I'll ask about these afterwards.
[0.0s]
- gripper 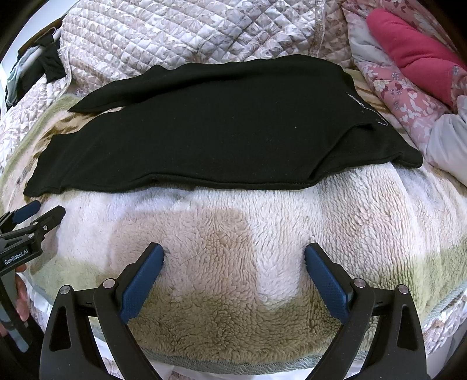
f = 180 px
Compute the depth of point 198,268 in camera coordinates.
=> 9.8 cm
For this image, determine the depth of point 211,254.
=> 10.2 cm
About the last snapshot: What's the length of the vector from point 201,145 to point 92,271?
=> 13.7 cm
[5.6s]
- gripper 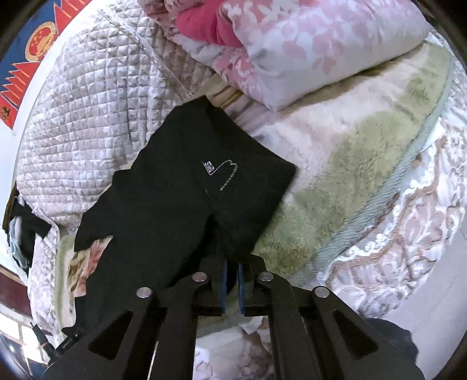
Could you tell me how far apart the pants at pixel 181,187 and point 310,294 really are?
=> 18.7 cm
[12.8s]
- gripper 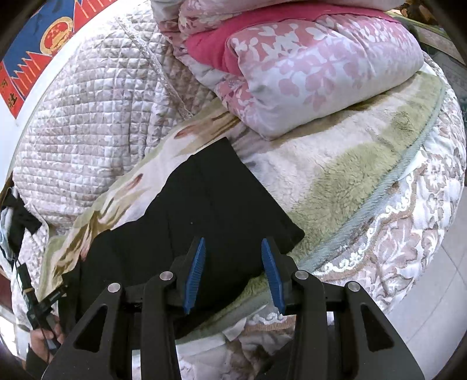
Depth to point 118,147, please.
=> 45.3 cm
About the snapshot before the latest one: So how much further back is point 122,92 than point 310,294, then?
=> 29.8 cm
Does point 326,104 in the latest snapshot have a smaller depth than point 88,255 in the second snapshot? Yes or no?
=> yes
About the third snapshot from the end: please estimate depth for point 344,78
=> 21.1 cm
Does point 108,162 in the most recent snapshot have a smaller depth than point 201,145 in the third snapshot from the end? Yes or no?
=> no
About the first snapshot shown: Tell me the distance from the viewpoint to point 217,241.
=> 10.6 cm
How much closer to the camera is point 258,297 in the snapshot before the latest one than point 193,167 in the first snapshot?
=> 5.8 cm
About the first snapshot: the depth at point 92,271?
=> 9.9 cm
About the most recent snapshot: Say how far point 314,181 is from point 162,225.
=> 18.6 cm
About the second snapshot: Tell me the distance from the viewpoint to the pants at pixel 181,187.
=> 21.7 cm
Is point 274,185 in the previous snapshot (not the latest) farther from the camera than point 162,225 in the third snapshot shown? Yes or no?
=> no
